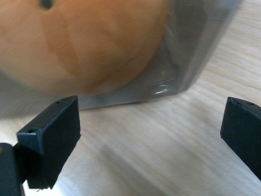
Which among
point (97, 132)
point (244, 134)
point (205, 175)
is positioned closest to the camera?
point (244, 134)

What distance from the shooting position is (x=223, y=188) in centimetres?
10.5

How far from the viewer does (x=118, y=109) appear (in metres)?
0.14

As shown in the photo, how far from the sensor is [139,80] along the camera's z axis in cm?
15.1

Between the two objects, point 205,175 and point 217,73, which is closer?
point 205,175

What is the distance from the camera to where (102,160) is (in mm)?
119

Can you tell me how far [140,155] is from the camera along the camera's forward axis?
0.12 metres

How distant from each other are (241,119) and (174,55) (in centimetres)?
9.6

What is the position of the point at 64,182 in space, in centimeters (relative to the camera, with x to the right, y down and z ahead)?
(-4.2, 5.4, 11.4)

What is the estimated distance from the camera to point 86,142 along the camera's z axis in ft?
0.41

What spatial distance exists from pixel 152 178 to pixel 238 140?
0.06 metres

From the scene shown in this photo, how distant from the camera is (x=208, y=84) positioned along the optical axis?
14.4 cm

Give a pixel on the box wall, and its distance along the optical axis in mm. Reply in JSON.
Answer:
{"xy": [200, 49], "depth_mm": 165}

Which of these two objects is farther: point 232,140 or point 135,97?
point 135,97

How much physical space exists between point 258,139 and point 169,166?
0.192ft

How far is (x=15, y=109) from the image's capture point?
0.478 feet

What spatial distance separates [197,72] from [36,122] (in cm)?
13.0

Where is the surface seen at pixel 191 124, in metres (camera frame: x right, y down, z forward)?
(0.044, 0.019, 0.127)
